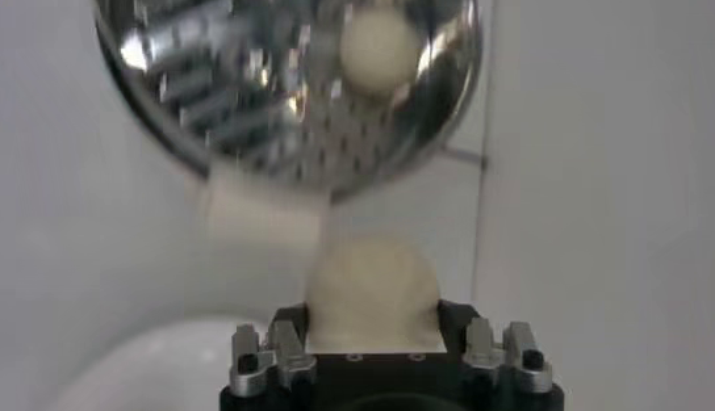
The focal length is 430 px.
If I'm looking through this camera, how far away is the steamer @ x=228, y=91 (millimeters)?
347 mm
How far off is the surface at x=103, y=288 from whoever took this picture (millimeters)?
424 mm
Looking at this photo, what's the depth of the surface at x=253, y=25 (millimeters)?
361 mm
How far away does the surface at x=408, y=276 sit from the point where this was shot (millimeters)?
229 mm
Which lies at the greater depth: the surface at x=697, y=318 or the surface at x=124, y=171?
The surface at x=124, y=171
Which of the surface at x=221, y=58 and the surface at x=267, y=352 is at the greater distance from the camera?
The surface at x=221, y=58
